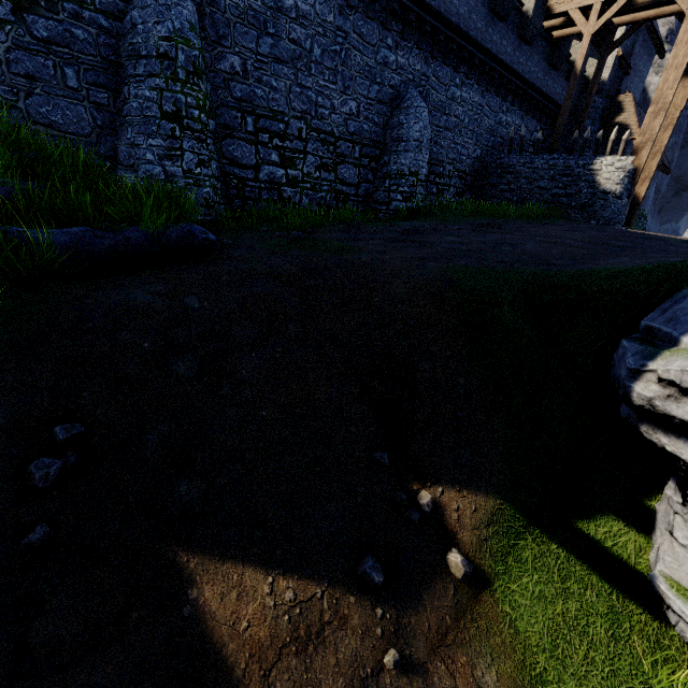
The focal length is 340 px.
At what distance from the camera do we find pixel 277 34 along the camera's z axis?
447 inches

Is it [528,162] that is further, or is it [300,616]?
[528,162]

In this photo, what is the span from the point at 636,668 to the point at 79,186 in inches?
416

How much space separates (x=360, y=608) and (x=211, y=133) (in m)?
12.0

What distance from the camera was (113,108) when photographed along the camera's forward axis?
31.0ft

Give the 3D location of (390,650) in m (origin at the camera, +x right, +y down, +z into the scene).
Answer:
(0.48, 3.17, 3.56)

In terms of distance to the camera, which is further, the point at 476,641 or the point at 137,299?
the point at 137,299

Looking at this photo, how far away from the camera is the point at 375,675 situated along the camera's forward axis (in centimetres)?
338

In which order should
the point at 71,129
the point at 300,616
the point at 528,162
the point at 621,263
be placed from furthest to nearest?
the point at 528,162 > the point at 71,129 > the point at 621,263 > the point at 300,616

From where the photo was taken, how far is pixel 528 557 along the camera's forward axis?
4.79 meters

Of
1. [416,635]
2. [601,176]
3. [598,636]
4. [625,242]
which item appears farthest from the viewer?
[601,176]

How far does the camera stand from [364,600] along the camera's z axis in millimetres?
3750

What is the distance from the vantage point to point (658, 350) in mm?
4227

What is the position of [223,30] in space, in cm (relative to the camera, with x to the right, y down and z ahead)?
(-364, -944, 1037)

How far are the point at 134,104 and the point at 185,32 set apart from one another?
224 centimetres

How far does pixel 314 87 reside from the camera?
41.9 feet

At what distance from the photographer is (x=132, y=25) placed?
8758mm

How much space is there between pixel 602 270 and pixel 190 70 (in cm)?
1118

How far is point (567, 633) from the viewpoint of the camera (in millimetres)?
4316

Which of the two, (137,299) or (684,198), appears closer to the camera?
(137,299)

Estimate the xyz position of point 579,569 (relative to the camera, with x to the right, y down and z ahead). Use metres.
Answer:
(3.31, 3.16, 4.82)

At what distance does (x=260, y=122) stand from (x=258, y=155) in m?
1.04

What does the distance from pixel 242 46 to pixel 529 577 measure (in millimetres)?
15087
